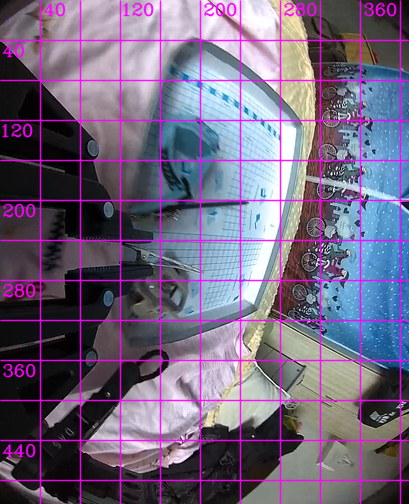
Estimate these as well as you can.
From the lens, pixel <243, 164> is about 25.0 cm away.
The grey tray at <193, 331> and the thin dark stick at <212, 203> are 17.3 cm apart.
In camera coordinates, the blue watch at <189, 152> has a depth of 16.2 cm.
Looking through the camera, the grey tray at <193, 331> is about 26.4 cm away.
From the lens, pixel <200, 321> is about 28.3 cm away.
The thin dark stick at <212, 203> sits 24.0 cm from the camera.
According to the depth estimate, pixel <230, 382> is 47.7 cm from the camera.
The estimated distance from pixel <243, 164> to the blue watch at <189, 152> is 11.4 cm.
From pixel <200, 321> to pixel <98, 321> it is 23.0 cm.
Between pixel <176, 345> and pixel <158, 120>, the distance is 29.7 cm.
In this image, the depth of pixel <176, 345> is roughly 28.1 cm.
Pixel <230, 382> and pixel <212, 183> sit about 51.9 cm from each other.
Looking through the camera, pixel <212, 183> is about 22.8 cm away.
